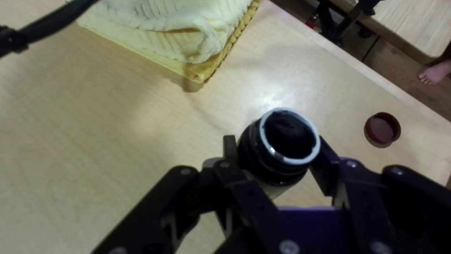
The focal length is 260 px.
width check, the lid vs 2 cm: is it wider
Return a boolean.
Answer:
true
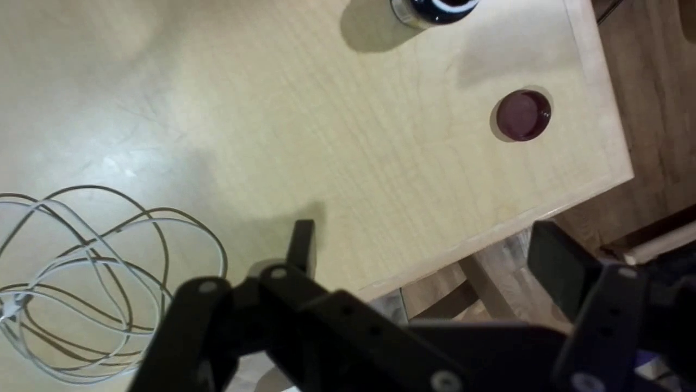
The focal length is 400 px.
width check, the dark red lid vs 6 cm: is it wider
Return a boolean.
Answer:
false
